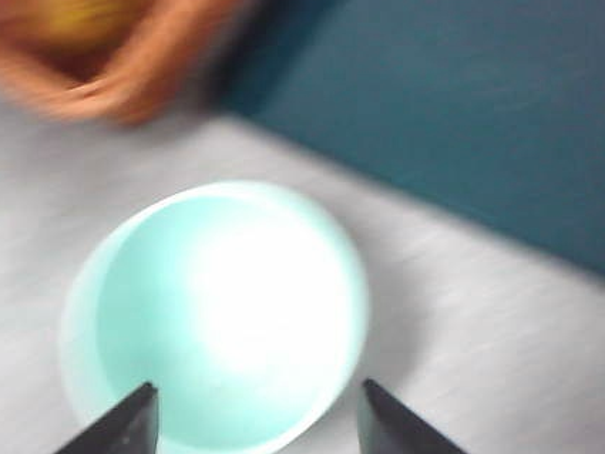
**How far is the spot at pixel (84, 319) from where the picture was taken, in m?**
0.270 m

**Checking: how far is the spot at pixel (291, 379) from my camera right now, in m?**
0.293 m

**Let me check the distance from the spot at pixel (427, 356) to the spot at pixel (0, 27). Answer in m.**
0.333 m

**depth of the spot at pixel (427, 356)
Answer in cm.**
28.7 cm

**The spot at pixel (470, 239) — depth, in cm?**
30.5 cm

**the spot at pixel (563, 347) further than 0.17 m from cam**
yes

